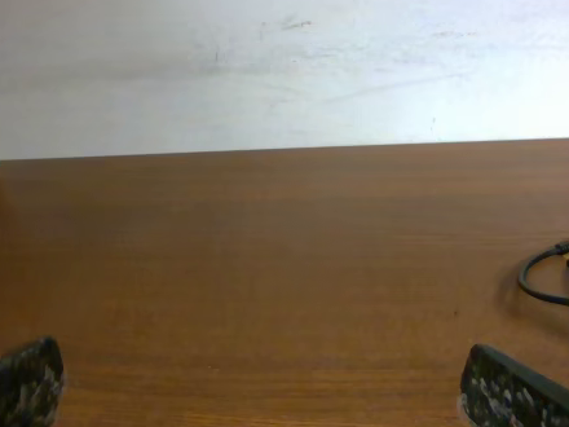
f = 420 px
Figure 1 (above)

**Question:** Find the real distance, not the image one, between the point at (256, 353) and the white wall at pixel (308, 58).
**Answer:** approximately 40.7 centimeters

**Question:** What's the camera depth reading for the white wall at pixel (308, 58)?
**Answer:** approximately 56.8 centimeters

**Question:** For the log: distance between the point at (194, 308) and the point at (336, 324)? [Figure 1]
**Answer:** approximately 12.2 centimeters

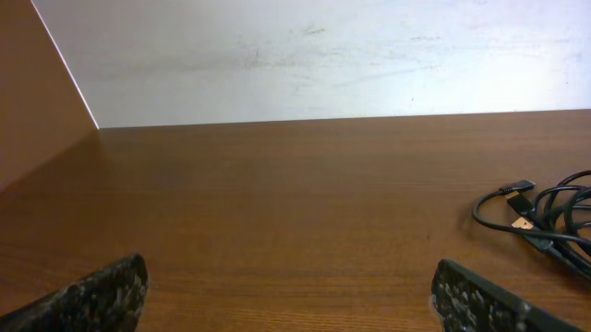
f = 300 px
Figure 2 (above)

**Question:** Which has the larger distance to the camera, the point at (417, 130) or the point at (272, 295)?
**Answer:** the point at (417, 130)

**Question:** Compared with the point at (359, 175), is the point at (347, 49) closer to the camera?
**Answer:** no

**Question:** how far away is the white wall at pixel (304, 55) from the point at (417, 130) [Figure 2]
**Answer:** approximately 25.3 centimeters

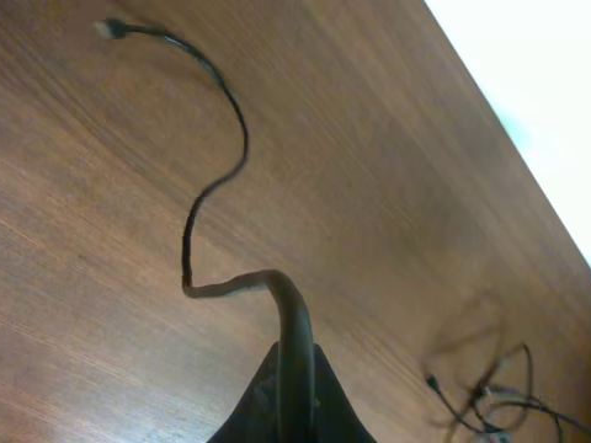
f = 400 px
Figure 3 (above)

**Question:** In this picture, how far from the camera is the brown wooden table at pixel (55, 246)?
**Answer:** approximately 37.7 centimeters

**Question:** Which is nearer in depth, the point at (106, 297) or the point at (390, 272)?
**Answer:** the point at (106, 297)

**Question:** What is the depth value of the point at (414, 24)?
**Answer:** approximately 53.6 centimeters

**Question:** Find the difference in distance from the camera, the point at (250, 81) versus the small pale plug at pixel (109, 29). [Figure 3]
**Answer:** approximately 6.8 centimeters

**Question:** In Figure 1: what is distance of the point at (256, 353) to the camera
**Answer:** approximately 31.3 centimeters

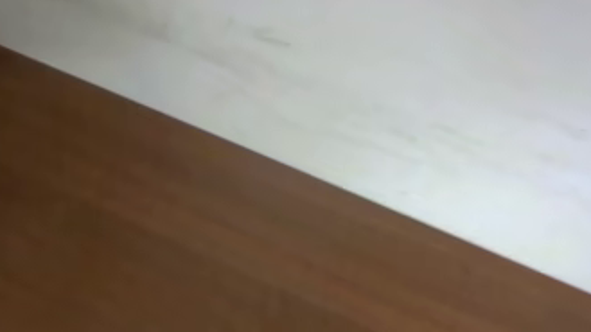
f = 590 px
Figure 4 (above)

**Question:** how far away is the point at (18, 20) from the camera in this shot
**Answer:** approximately 66.8 centimeters

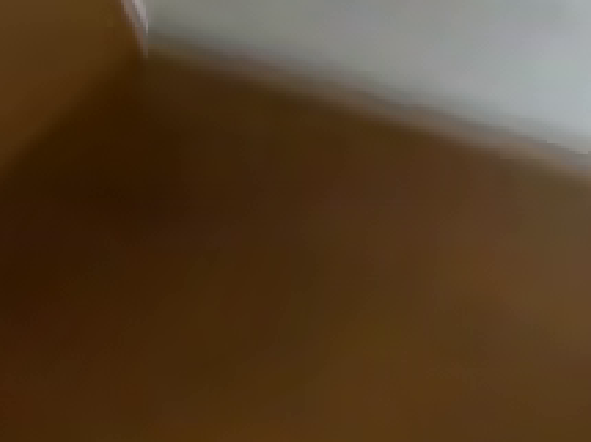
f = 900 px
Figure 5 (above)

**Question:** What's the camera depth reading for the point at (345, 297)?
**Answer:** approximately 63.8 centimeters

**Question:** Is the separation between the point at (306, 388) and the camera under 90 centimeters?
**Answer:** yes

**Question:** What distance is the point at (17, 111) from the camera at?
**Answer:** approximately 79.9 centimeters

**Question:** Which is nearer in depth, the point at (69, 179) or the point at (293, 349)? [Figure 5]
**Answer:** the point at (293, 349)

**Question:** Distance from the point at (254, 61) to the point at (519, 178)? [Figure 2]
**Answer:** approximately 48.1 centimeters

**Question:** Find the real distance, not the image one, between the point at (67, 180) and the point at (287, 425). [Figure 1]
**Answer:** approximately 50.2 centimeters

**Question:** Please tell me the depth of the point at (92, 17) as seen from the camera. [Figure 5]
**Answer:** approximately 83.4 centimeters

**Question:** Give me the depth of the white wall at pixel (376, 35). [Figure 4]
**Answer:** approximately 52.7 centimeters

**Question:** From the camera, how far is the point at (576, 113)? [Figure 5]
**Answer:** approximately 63.8 centimeters

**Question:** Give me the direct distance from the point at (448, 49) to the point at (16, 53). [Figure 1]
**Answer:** approximately 60.6 centimeters

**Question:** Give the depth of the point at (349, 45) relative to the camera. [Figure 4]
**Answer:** approximately 54.4 centimeters

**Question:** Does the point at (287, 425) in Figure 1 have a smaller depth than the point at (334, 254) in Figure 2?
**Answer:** yes

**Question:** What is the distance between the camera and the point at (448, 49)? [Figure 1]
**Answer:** approximately 54.7 centimeters

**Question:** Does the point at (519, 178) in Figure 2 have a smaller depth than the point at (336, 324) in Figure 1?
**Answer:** no

